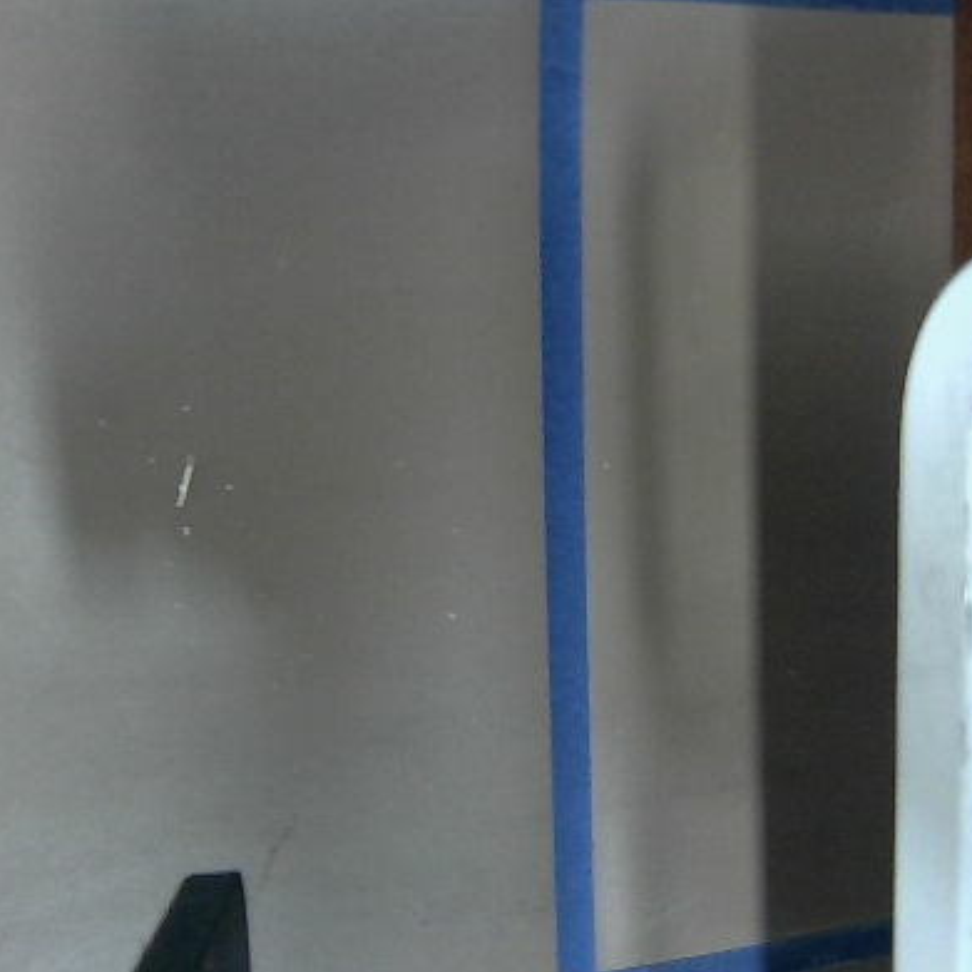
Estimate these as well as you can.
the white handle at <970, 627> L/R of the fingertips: Right
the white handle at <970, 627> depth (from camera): 14 centimetres
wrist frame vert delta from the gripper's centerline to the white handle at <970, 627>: 4 centimetres up
